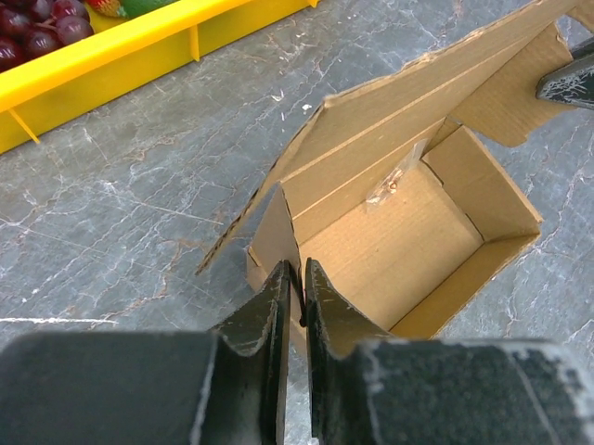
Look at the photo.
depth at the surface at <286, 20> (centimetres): 32
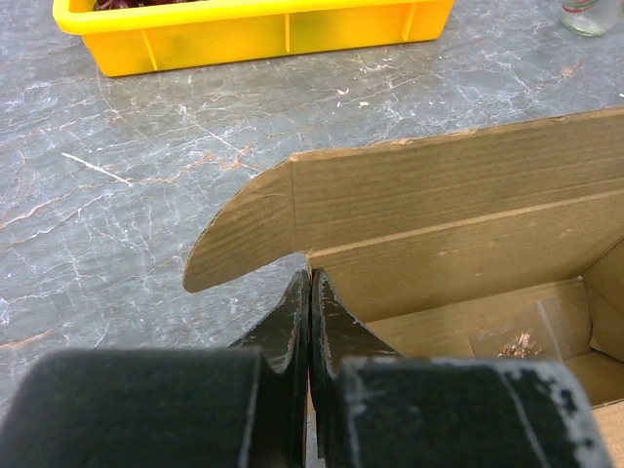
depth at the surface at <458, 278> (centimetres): 19
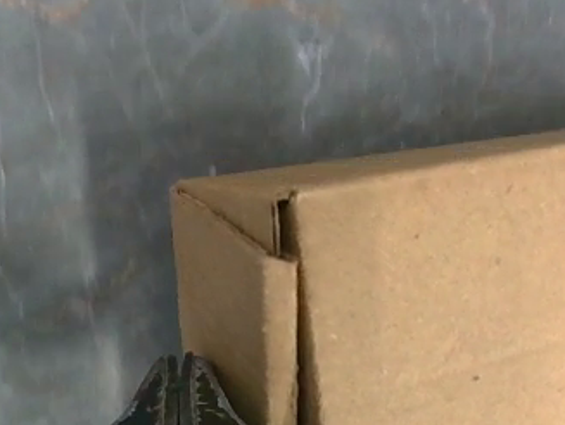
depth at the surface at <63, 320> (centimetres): 16
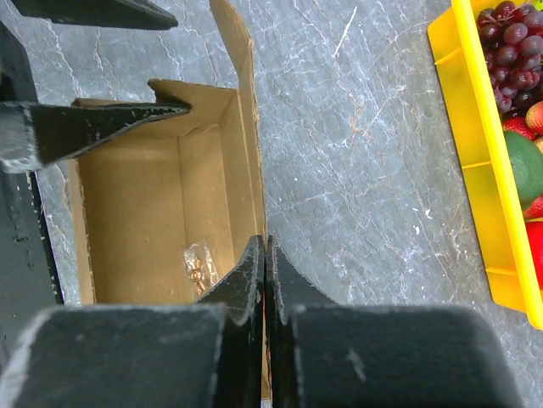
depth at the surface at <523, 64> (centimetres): 36
